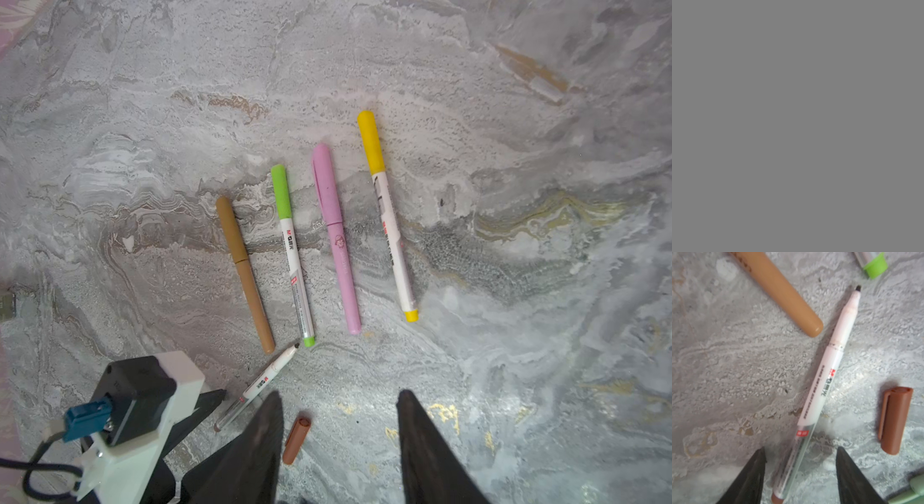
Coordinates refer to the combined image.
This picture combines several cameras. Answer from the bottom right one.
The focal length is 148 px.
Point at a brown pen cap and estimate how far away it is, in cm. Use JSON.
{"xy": [893, 419], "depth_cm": 9.2}
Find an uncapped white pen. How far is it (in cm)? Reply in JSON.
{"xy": [821, 390], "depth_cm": 8.1}
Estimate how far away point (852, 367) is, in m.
0.091
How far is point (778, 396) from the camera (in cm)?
9.0
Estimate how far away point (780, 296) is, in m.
0.072
